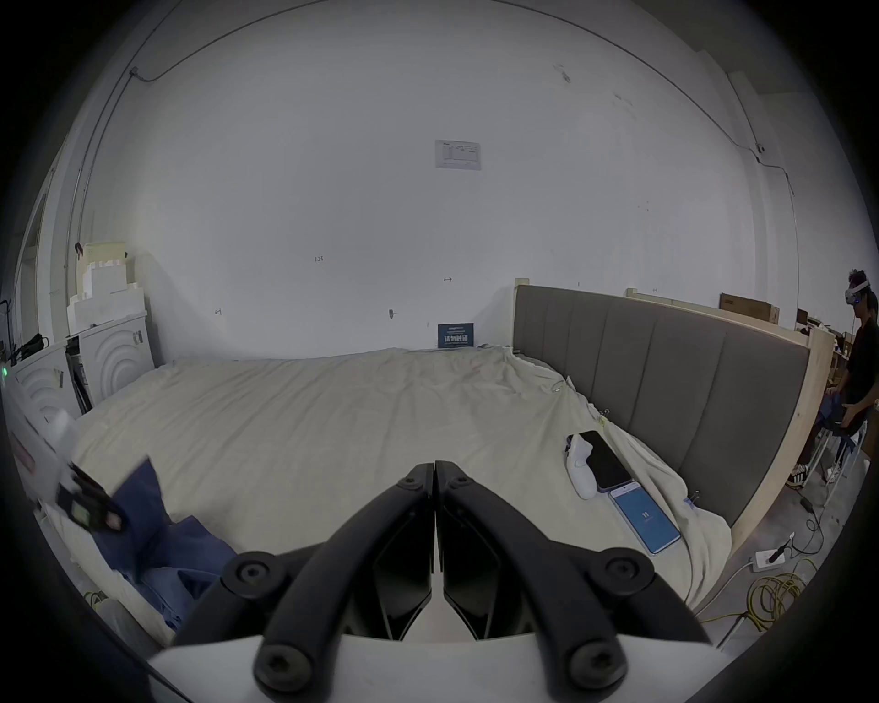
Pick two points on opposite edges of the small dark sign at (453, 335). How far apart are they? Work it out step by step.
True span ≈ 17.4 cm
Edges: (438, 336), (473, 335)
Span in the image = sqrt((473 - 438)^2 + (336 - 335)^2) = 35 px
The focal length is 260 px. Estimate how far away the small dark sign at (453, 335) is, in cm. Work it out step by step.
Distance from the camera = focal length * true span / span in the image = 260 * 17.4 / 35 = 129.3 cm
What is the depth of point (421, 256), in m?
1.156
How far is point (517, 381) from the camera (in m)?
0.790
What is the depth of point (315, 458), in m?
0.467
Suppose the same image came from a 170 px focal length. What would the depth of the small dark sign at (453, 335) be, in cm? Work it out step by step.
Distance from the camera = focal length * true span / span in the image = 170 * 17.4 / 35 = 84.5 cm
